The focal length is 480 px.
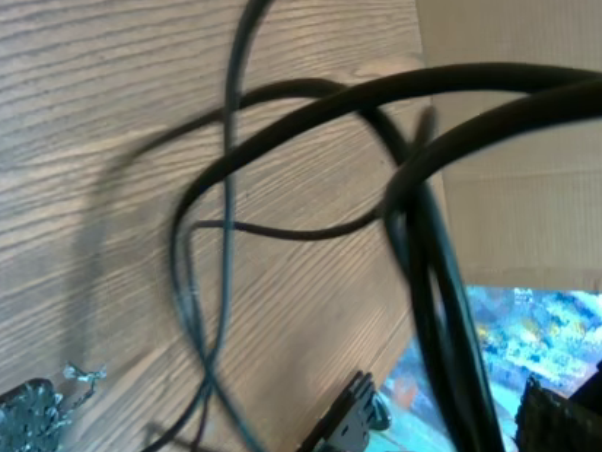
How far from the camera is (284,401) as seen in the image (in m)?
0.50

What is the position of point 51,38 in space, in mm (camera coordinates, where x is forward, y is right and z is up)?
(308, -163, 122)

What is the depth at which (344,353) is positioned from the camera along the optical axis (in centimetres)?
59.3

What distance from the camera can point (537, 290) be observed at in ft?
2.87

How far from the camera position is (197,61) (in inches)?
16.06

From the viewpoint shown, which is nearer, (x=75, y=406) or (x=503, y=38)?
(x=75, y=406)

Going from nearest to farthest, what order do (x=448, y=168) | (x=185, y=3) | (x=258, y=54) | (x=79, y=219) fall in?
(x=79, y=219)
(x=185, y=3)
(x=258, y=54)
(x=448, y=168)

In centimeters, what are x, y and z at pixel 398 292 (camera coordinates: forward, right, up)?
(72.2, 14.8, -10.1)

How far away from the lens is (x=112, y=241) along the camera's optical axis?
34.0cm

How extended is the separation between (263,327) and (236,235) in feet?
0.32

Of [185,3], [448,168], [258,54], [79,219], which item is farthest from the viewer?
[448,168]

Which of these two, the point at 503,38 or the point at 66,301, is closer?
the point at 66,301

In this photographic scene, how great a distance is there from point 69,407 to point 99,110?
205 millimetres

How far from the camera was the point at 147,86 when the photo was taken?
36.7 cm

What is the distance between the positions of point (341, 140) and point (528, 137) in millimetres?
381

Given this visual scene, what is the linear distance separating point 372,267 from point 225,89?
334mm

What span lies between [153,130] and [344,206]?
11.37 inches

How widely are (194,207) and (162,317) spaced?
95 mm

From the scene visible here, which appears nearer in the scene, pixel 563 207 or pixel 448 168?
pixel 563 207

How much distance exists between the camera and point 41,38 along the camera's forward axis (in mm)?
302

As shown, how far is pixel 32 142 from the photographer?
297 millimetres

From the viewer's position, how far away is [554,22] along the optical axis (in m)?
0.72

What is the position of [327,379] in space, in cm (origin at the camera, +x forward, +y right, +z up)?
(56.1, 3.1, -18.4)
